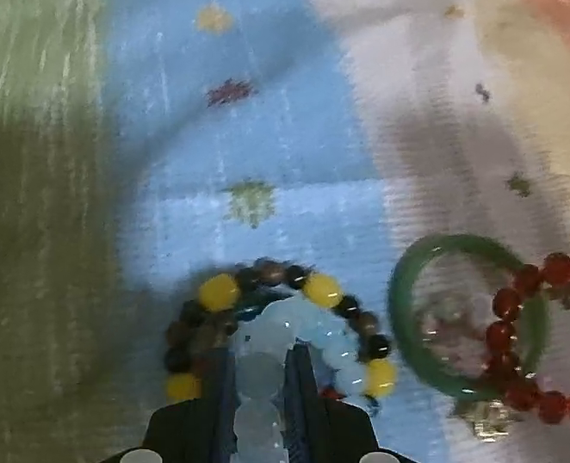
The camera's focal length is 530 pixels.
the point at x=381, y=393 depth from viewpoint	7.4 inches
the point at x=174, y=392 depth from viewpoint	6.9 inches
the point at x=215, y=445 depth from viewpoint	3.3 inches
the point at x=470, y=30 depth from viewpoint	11.7 inches
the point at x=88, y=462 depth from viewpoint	6.1 inches
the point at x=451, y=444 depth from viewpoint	7.4 inches
